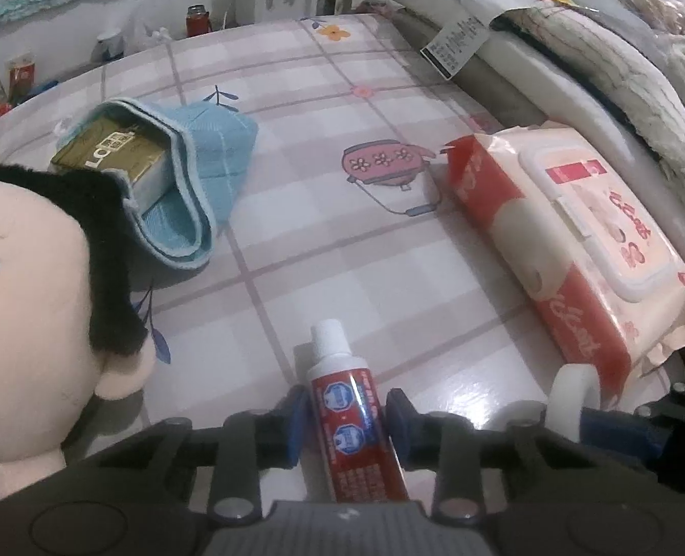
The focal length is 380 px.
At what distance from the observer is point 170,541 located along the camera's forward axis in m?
0.05

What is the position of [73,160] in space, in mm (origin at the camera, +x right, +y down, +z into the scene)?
(-152, -70, 170)

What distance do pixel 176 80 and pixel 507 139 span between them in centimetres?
28.1

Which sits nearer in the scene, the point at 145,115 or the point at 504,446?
the point at 504,446

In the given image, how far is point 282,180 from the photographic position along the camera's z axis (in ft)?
0.77

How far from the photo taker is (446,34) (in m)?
0.31

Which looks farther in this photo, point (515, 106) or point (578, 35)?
point (515, 106)

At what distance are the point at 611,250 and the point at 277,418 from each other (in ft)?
0.61

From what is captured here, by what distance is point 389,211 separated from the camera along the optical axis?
0.22 meters

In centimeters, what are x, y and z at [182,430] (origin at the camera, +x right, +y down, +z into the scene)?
(-4.0, 3.7, 8.4)

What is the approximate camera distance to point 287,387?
0.538 feet

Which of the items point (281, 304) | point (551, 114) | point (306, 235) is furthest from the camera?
point (551, 114)

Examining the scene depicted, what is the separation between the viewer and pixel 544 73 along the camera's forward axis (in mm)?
241

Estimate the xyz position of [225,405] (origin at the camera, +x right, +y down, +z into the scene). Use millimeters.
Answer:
(-53, 57, 160)

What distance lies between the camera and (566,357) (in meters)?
0.18

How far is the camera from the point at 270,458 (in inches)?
3.63

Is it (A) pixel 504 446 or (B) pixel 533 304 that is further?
(B) pixel 533 304

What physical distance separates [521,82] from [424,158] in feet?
0.40

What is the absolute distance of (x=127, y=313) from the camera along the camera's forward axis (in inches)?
4.53

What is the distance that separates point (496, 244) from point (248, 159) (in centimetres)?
15.9

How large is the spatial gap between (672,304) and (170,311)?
0.28 metres

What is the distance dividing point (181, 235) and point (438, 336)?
0.14 meters

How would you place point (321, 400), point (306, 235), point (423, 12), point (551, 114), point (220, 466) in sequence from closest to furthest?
point (220, 466) → point (321, 400) → point (306, 235) → point (551, 114) → point (423, 12)
